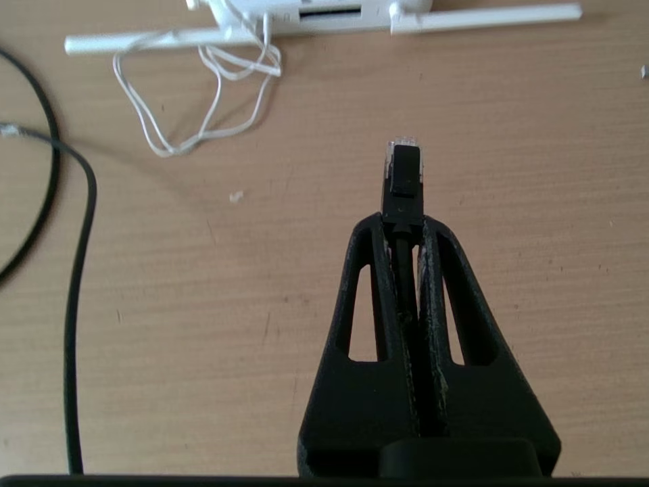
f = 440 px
### In the actual world, the surface at x=635, y=199 is how far from the surface at x=370, y=95?
roughly 22.5 cm

### So how far away from us is the surface at x=17, y=408 in this picture?
roughly 31.3 cm

### What's the z-distance of the surface at x=635, y=199 from the camera?
roughly 31.5 cm

